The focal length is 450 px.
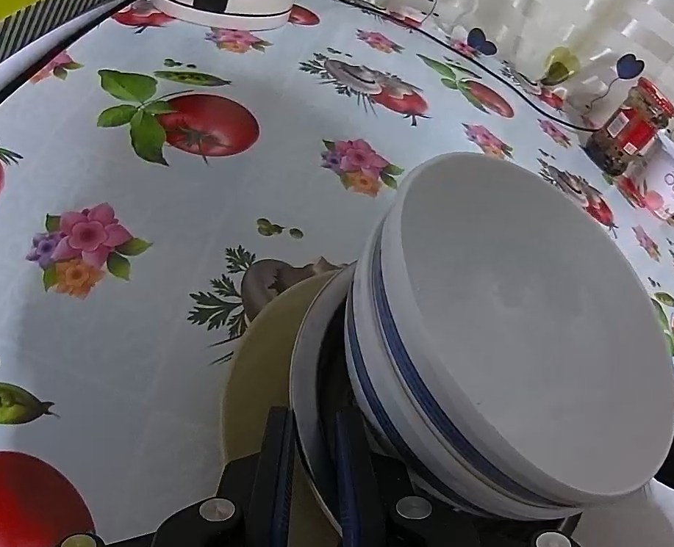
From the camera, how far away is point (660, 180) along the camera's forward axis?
1.614ft

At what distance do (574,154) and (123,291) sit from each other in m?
0.524

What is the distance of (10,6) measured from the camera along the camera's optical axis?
0.254m

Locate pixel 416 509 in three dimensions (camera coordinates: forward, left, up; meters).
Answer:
(0.075, -0.015, -0.043)

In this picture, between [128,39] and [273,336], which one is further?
[128,39]

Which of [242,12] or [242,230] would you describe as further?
[242,12]

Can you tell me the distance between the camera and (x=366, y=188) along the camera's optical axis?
289mm

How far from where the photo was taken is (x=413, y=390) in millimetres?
92

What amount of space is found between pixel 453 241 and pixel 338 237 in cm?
13.3

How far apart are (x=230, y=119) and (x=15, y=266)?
0.547ft

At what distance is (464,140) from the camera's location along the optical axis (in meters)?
0.381

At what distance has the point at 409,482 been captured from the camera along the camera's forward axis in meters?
0.085

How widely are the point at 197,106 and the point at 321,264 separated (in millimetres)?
143

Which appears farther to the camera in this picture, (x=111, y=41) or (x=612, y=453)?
(x=111, y=41)

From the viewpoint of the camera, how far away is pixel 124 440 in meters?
0.153

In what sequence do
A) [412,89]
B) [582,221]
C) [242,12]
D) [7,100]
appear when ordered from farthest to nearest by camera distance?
[412,89] → [242,12] → [7,100] → [582,221]

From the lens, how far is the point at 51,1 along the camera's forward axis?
0.266 metres

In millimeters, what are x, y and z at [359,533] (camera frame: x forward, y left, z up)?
(71, -4, -46)

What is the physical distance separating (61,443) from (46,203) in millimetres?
124

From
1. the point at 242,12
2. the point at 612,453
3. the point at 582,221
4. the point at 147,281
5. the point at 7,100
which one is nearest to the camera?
the point at 612,453

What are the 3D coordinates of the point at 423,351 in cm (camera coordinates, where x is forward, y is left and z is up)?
(8.9, -1.7, -1.5)

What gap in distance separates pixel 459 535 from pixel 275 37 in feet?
1.368

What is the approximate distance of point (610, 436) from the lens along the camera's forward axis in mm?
105
